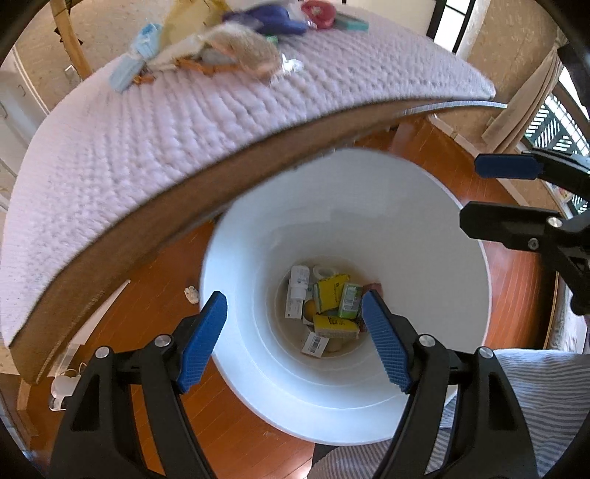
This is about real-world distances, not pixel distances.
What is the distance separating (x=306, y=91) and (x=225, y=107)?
0.127 feet

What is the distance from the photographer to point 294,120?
0.298 feet

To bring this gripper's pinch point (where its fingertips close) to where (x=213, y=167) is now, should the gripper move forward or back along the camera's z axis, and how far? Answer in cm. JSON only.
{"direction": "back", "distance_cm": 4.6}

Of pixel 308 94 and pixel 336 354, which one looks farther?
pixel 336 354

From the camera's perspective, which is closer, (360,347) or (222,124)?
(222,124)

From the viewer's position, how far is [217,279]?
0.20 metres

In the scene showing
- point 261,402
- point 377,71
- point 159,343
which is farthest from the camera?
point 261,402

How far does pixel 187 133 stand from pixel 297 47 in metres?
0.10

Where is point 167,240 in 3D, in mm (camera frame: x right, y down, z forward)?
(-55, -1, 88)

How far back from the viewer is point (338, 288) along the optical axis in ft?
1.42

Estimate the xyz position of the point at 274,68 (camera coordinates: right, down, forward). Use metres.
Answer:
(-0.010, -0.091, 0.094)

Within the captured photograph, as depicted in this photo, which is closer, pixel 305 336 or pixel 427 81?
pixel 427 81

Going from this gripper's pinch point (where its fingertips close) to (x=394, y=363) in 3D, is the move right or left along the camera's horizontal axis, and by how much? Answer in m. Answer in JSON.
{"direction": "right", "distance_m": 0.037}

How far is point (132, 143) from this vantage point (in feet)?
0.27

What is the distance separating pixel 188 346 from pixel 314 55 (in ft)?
0.53

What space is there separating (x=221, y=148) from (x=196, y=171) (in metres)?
0.01

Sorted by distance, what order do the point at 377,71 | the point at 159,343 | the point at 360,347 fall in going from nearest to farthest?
the point at 159,343, the point at 377,71, the point at 360,347

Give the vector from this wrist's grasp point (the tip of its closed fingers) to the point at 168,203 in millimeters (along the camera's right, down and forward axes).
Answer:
(-50, -50, -49)

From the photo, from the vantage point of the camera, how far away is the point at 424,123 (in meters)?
1.29

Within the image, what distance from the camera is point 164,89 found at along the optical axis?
98 mm

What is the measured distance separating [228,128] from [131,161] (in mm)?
47

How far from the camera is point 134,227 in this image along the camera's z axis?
78 mm

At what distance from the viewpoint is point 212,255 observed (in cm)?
17.6

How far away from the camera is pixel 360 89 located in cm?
9.7

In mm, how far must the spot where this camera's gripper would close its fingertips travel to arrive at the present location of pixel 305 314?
305

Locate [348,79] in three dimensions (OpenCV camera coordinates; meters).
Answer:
(0.029, -0.087, 0.097)

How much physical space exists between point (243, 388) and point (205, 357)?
91mm
